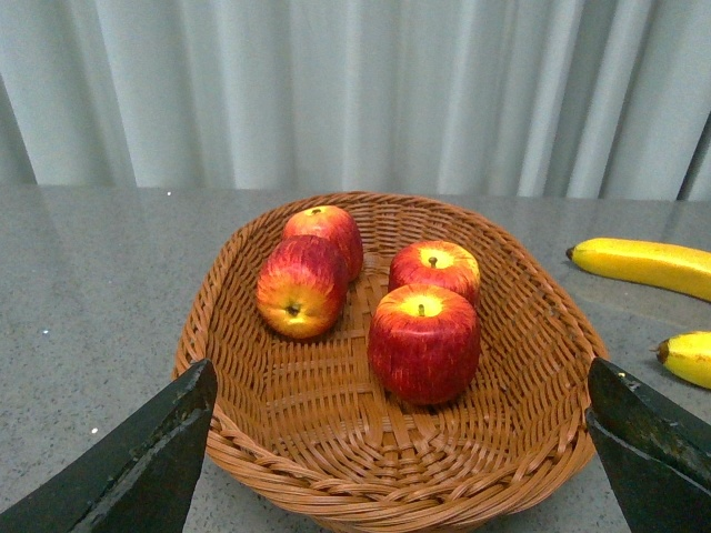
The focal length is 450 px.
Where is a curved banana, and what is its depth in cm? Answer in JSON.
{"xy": [664, 265], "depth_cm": 41.8}
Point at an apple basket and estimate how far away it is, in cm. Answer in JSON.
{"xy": [307, 430], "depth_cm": 25.5}
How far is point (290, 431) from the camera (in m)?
0.254
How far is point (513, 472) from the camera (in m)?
0.173
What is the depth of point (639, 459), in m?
0.082
